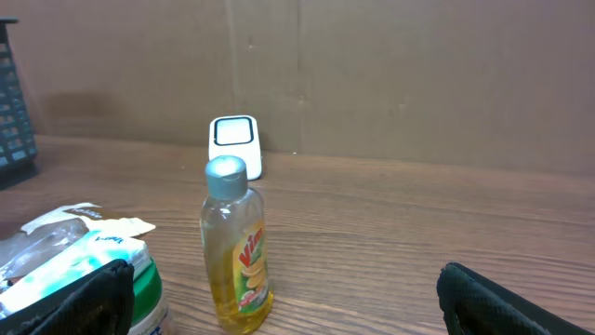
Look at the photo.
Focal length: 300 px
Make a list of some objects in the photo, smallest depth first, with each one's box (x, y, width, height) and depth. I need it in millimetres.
1. green and white container: [128, 261, 49, 74]; 234 mm
2. yellow dish soap bottle: [201, 155, 72, 179]; 236 mm
3. clear plastic bag: [0, 218, 88, 74]; 339 mm
4. white plastic device: [209, 115, 53, 65]; 559 mm

